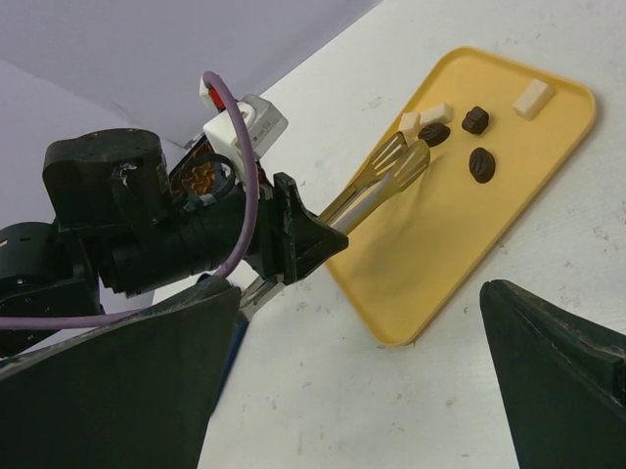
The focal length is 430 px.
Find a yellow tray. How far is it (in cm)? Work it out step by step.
Location: (419, 244)
Edge pixels: (348, 297), (535, 69)
Apparent size = √((535 − 348)² + (297 − 69)²) = 295 px
Real size ≈ 30.9 cm
Depth = focal length × real size ÷ apparent size = 430 × 30.9 ÷ 295 = 45.0 cm
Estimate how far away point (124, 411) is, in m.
0.08
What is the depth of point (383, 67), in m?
0.60
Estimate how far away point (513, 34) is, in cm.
46.5
